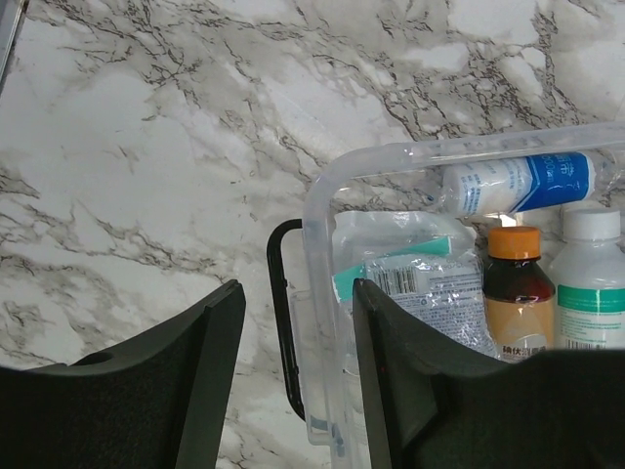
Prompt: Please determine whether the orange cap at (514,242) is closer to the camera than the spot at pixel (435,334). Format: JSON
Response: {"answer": false}

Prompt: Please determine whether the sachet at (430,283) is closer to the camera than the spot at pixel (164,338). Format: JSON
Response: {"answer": false}

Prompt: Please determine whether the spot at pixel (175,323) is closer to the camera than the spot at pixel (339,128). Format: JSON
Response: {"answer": true}

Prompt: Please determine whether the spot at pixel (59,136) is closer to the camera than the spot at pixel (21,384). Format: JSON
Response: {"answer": false}

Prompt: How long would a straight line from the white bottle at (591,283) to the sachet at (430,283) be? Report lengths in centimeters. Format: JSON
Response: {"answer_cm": 9.5}

